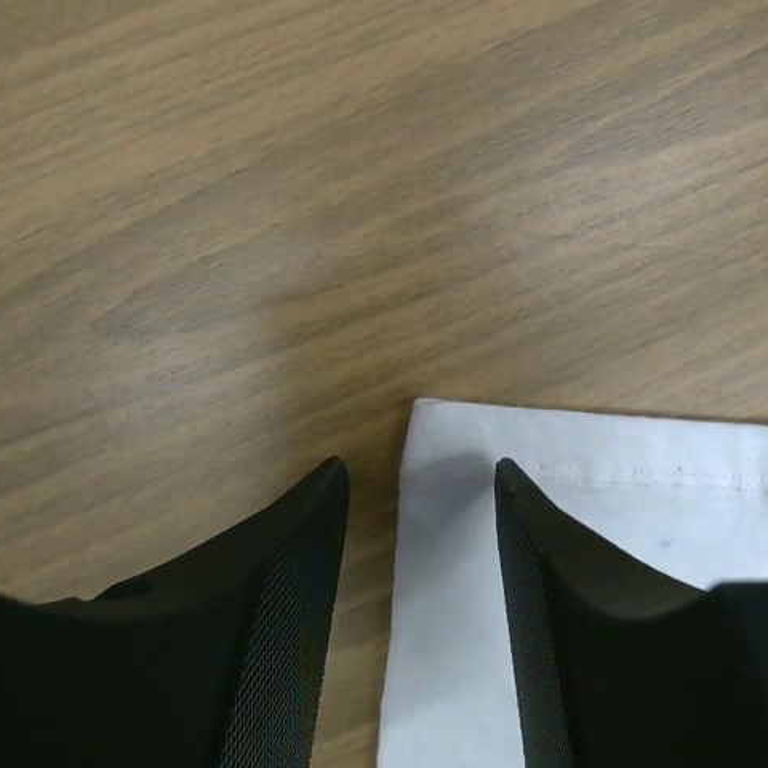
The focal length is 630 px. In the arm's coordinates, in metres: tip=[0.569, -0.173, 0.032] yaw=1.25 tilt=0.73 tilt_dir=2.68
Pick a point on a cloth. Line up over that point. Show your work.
Cloth: at (712, 503)
Where the gripper would land: (415, 464)
Error right in the image ≈ 0.078 m
Error up in the image ≈ -0.013 m
Image right, in the arm's axes = (cos(yaw), sin(yaw)) = (cos(1.25), sin(1.25)) = (0.315, 0.949)
Image up, in the arm's axes = (-sin(yaw), cos(yaw)) = (-0.949, 0.315)
Move = error right * image right + error up * image up = 0.078 * (0.315, 0.949) + (-0.013) * (-0.949, 0.315) = (0.037, 0.070) m
Goal = tip + move = (0.569, -0.173) + (0.037, 0.070) = (0.606, -0.103) m
Length of the move = sqrt(0.037^2 + 0.070^2) = 0.079 m
Lined up to begin with (within 0.02 m)? 0.079 >= 0.02, so no
